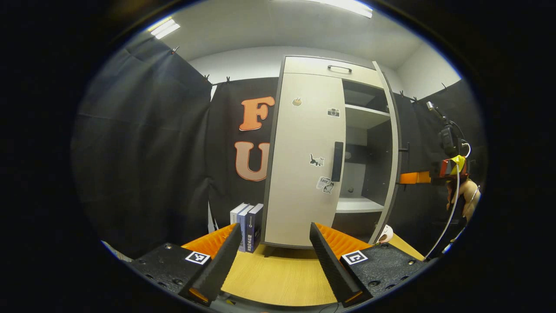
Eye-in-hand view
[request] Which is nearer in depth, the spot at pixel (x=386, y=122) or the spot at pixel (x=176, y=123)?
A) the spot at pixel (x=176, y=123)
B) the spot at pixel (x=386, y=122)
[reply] B) the spot at pixel (x=386, y=122)
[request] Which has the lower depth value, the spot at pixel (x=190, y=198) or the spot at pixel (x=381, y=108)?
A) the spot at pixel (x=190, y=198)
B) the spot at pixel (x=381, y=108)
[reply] B) the spot at pixel (x=381, y=108)
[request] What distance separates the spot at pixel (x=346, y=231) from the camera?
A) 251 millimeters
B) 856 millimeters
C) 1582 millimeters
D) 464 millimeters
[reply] D) 464 millimeters
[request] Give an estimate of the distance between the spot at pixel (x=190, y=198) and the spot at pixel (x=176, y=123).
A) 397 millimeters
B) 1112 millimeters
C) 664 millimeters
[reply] C) 664 millimeters
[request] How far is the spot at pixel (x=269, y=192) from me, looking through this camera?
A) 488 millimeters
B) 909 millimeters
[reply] A) 488 millimeters
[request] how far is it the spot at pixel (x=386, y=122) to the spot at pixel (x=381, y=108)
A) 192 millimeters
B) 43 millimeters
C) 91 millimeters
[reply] C) 91 millimeters
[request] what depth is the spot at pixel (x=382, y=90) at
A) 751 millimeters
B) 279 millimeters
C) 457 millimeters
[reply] C) 457 millimeters
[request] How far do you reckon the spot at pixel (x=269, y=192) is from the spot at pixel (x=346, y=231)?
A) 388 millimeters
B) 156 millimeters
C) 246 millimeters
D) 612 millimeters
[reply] A) 388 millimeters
